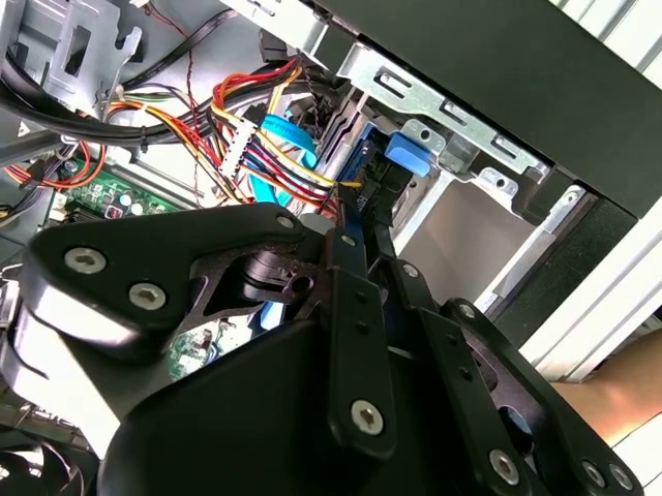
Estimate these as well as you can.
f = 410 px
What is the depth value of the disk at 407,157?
152 mm
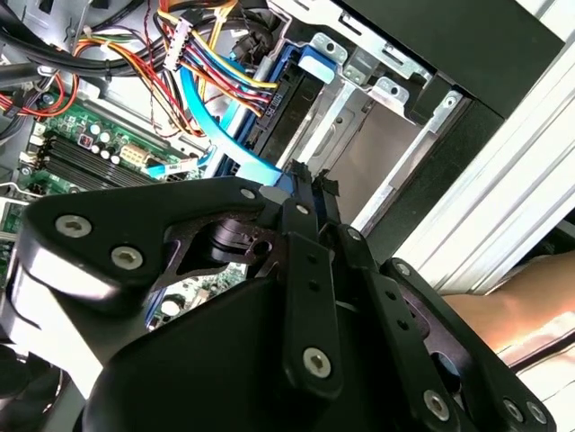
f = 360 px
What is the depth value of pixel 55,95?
302 mm
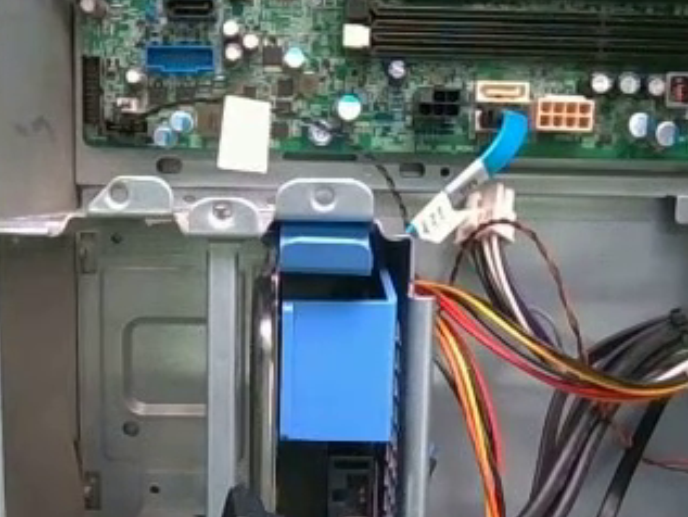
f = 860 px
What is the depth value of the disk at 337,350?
160 mm
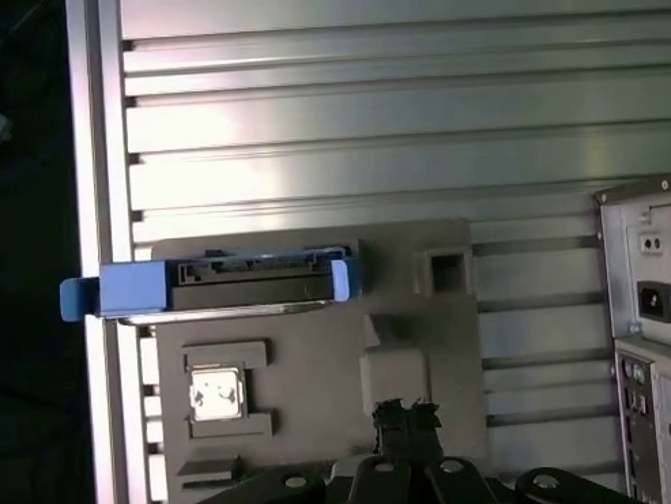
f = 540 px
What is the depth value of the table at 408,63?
370 mm
